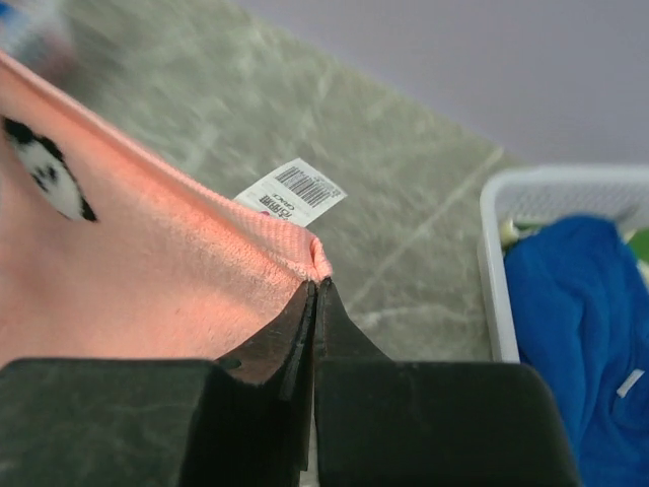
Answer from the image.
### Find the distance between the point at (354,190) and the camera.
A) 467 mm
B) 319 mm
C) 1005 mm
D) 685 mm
A

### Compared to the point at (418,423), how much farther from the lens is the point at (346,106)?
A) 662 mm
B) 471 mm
B

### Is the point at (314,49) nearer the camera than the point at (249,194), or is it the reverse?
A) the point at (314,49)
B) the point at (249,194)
B

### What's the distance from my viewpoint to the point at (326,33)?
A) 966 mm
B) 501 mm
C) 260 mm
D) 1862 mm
B

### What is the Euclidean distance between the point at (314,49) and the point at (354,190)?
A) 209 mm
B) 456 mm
A

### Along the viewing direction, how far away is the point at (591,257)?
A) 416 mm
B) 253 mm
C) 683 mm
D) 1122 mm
A

